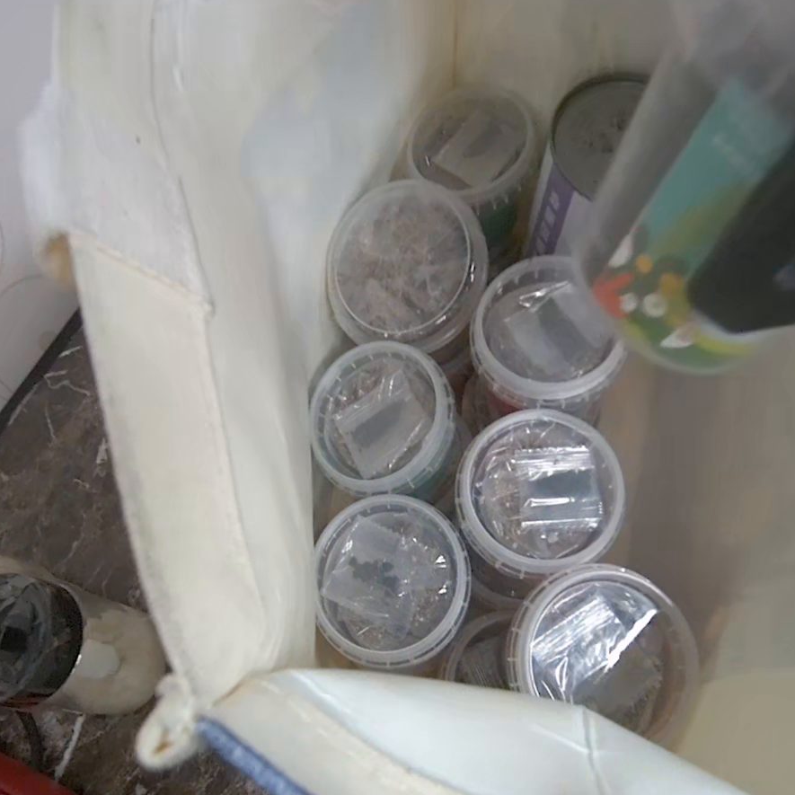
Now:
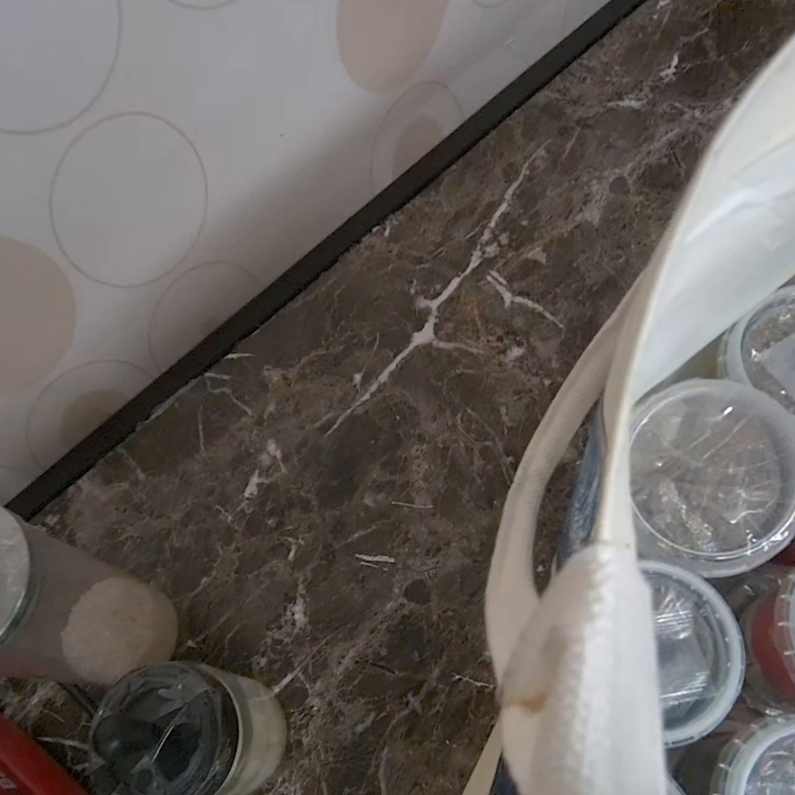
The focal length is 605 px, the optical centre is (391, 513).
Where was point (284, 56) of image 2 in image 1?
[24, 77]
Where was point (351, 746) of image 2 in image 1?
hidden
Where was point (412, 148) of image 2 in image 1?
hidden
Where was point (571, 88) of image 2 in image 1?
hidden
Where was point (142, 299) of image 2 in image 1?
out of view
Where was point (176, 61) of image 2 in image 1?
out of view
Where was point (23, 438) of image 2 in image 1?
out of view
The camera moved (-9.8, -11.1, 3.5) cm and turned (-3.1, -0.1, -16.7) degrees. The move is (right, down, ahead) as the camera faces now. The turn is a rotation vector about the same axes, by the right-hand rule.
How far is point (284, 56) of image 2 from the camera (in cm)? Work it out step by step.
In image 1: (24, 77)
Lens distortion: small, but non-square pixels can throw off triangulation
Depth: about 38.4 cm
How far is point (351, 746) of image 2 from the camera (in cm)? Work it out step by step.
In image 1: hidden, so can't triangulate
Depth: about 36.3 cm
